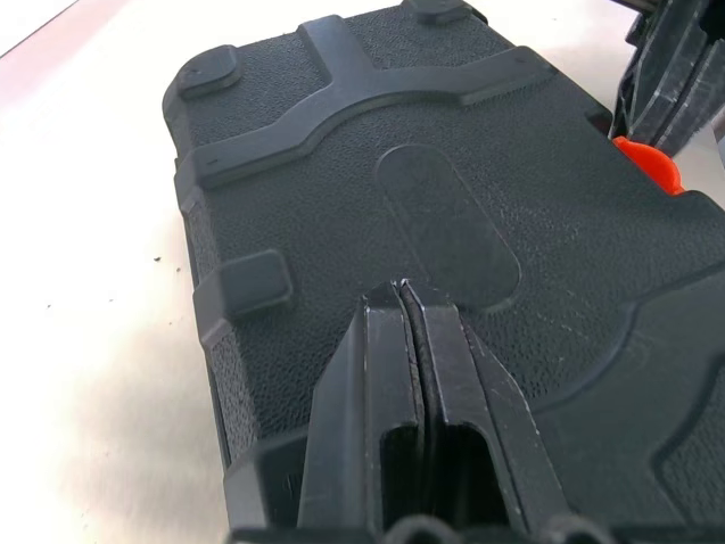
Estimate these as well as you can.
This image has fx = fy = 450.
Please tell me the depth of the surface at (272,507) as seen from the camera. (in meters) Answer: 0.077 meters
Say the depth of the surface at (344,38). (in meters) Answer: 0.165 meters
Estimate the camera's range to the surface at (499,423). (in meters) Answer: 0.061 meters
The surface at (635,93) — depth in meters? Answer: 0.129 meters
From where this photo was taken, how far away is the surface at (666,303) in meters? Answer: 0.100 meters
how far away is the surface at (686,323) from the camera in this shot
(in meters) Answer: 0.097 meters
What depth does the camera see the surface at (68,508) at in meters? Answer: 0.139 meters
